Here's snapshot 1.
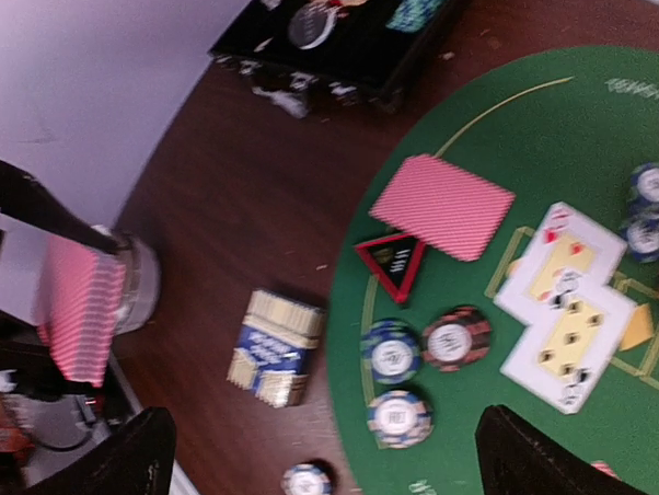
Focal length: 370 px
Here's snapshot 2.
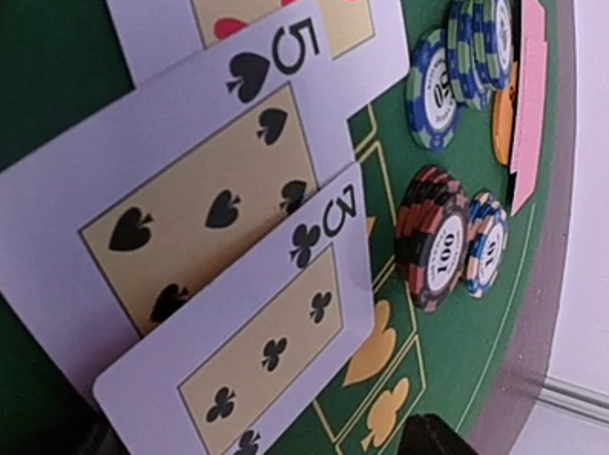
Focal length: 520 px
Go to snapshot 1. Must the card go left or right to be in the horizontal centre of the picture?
left
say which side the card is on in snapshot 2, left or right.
left
